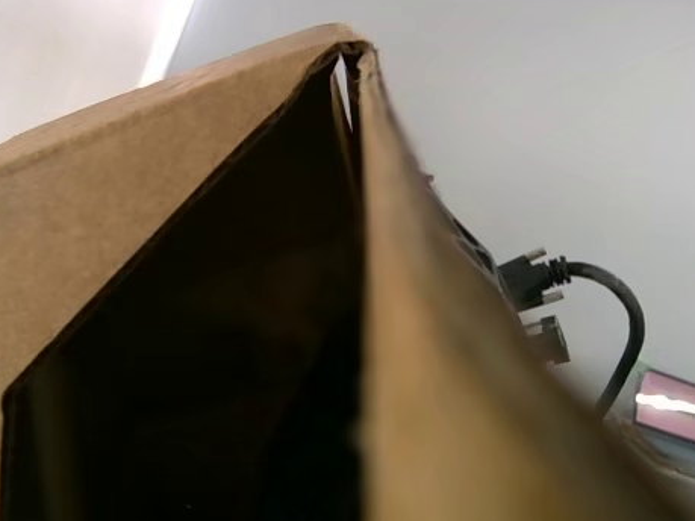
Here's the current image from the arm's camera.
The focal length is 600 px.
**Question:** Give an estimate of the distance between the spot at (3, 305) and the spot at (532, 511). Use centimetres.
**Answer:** roughly 4.6 cm

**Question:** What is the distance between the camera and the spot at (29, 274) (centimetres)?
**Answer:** roughly 5.2 cm

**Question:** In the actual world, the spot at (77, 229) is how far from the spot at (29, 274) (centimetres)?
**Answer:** roughly 0.6 cm

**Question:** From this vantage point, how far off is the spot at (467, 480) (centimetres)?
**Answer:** roughly 3.7 cm

